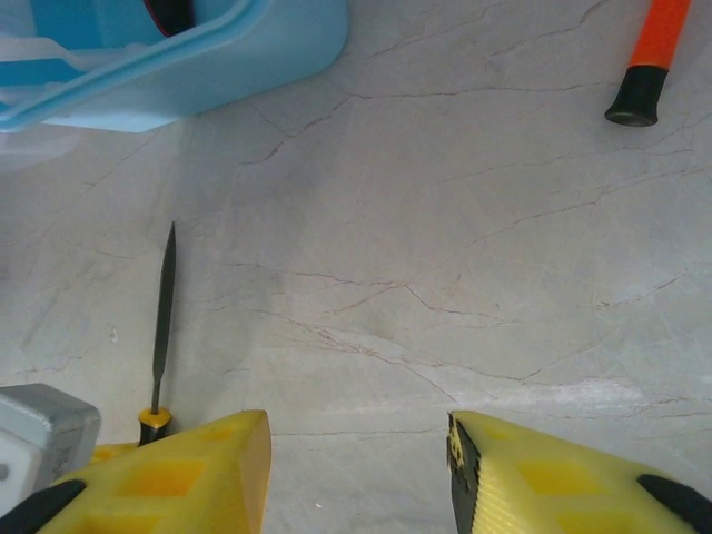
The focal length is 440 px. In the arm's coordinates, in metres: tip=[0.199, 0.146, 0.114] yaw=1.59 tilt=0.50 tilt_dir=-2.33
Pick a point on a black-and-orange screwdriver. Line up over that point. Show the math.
Black-and-orange screwdriver: pixel (154, 419)
Where the gripper would land: (444, 321)
Offset right in the image ≈ -0.168 m
Offset up in the image ≈ -0.071 m
Image right, in the arm's axes = (cos(yaw), sin(yaw)) = (cos(1.59), sin(1.59)) = (-0.019, 1.000)
Image up, in the arm's axes = (-sin(yaw), cos(yaw)) = (-1.000, -0.019)
Move = offset right · image right + offset up · image up = -0.168 · (-0.019, 1.000) + (-0.071) · (-1.000, -0.019) = (0.074, -0.167) m
Target = tip + move = (0.199, 0.146) + (0.074, -0.167) = (0.273, -0.021) m
Length of the move = √(0.074² + (-0.167)²) = 0.183 m
Lined up to begin with (within 0.02 m)? 0.183 ≥ 0.02, so no
